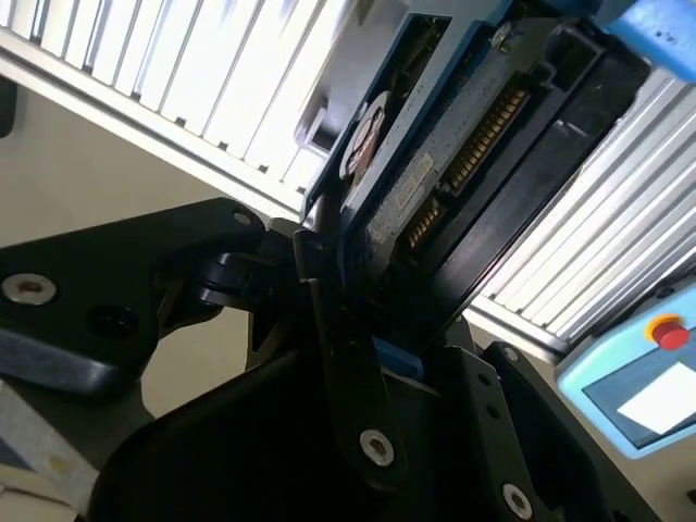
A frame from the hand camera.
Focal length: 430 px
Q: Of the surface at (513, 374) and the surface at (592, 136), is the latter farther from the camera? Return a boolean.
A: false
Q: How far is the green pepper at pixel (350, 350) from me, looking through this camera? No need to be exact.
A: green pepper not visible
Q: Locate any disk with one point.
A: (435, 163)
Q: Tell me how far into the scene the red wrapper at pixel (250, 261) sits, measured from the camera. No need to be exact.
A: not in the image
